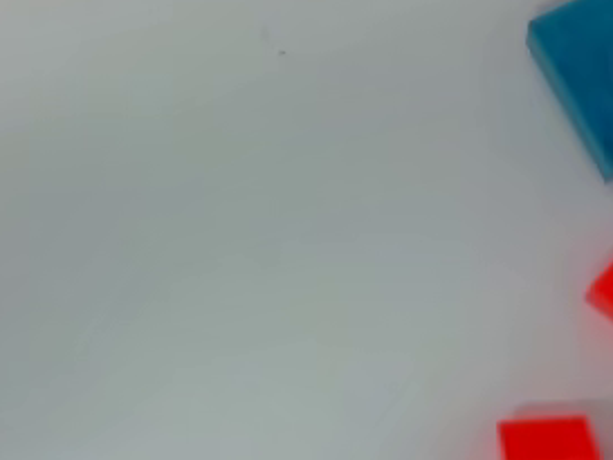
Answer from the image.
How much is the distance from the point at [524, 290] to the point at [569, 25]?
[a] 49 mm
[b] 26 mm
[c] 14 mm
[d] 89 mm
[a] 49 mm
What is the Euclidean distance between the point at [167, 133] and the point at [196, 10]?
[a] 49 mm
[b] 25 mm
[b] 25 mm
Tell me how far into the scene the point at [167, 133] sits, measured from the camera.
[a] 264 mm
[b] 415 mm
[a] 264 mm
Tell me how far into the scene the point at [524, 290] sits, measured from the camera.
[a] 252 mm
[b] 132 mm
[a] 252 mm
